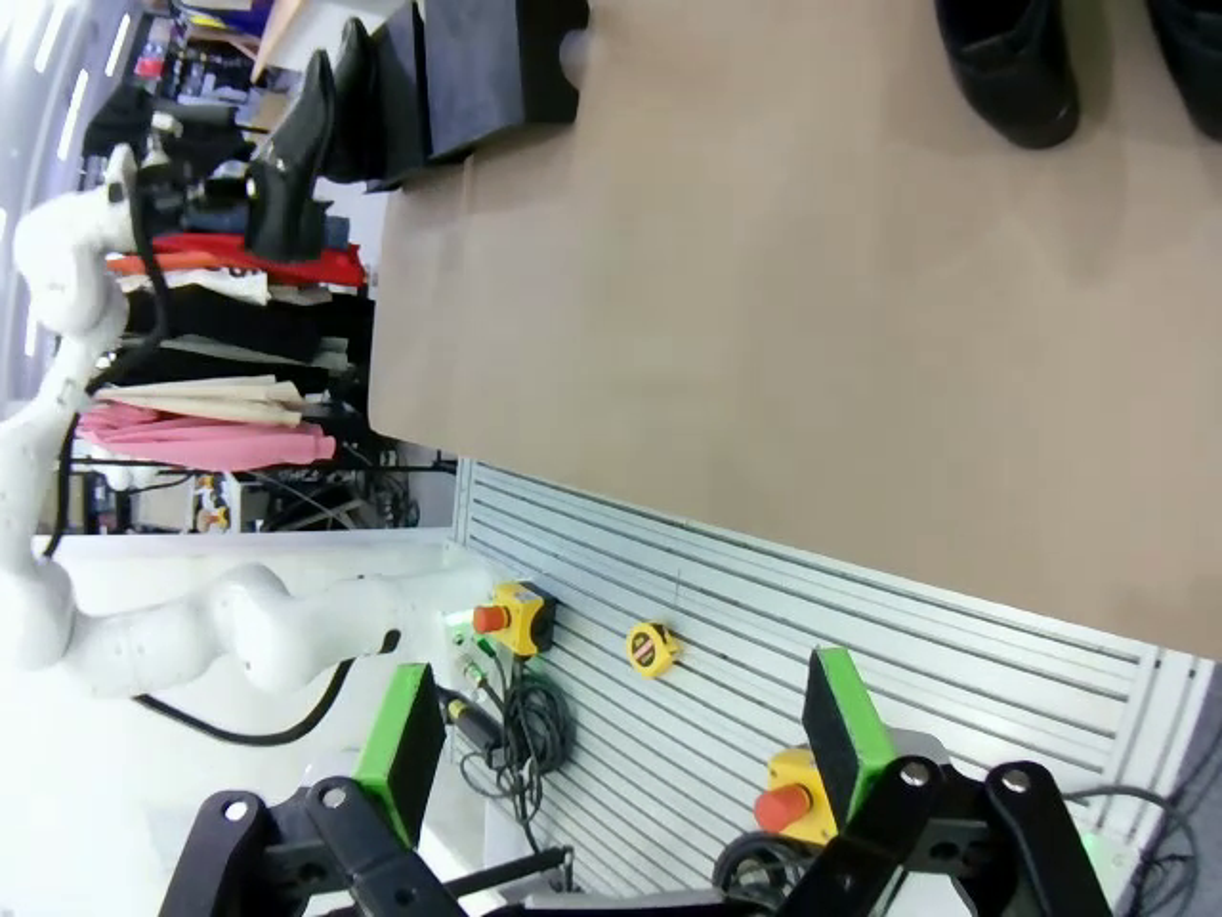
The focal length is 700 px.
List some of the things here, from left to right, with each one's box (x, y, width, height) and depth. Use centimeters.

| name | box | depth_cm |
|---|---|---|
| pink garment | [78, 403, 258, 69] | 153.8 |
| red garment | [107, 252, 120, 25] | 135.5 |
| red garment | [155, 233, 212, 54] | 184.3 |
| black shoe | [244, 52, 92, 210] | 68.5 |
| black shoe | [323, 17, 63, 166] | 87.5 |
| coiled black cable | [460, 659, 113, 193] | 91.7 |
| yellow tape measure | [626, 623, 54, 55] | 75.7 |
| coiled black cable | [712, 831, 109, 82] | 62.1 |
| black shoe | [936, 0, 143, 149] | 24.8 |

